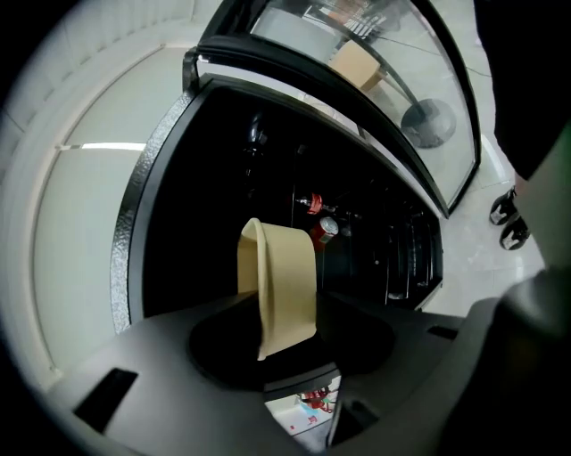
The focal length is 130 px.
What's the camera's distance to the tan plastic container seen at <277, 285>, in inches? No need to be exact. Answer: Looks like 3 inches.
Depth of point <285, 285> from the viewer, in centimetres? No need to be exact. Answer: Roughly 9 centimetres.
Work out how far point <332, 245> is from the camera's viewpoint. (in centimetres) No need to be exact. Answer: The camera is 41 centimetres from point <332, 245>.
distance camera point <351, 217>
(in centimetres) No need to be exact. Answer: It's 44 centimetres away.
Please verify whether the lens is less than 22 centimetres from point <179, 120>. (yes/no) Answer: yes
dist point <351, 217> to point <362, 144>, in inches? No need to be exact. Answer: That's roughly 11 inches.
